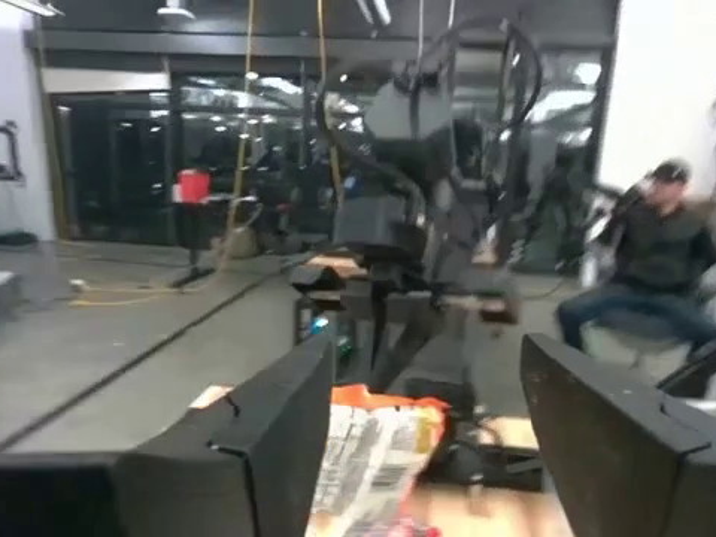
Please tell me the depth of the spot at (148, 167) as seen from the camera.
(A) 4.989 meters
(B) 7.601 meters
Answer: A
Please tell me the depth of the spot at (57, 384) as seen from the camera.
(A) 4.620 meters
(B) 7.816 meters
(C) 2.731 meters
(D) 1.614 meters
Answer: C
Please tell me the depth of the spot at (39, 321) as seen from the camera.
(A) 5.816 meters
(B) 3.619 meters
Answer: B
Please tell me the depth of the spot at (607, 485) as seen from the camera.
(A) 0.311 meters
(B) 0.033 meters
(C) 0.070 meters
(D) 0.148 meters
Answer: C
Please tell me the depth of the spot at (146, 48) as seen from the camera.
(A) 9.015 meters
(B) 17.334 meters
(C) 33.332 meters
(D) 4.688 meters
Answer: D
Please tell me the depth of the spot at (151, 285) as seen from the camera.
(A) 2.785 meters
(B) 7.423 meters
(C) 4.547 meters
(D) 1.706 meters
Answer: C
